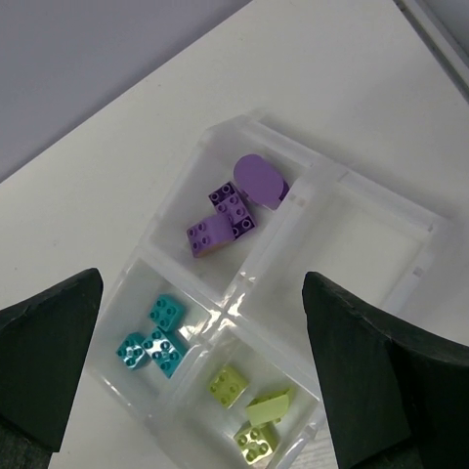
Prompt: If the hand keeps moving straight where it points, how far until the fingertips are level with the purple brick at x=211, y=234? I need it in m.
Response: 0.186 m

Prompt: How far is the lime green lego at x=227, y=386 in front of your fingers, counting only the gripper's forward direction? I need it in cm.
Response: 5.3 cm

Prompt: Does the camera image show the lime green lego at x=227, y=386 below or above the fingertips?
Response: Below

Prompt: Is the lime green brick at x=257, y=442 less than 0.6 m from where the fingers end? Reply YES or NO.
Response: YES

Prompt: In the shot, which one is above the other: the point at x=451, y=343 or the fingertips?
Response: The fingertips

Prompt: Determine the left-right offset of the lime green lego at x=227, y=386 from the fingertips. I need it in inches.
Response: Right 0.7 in

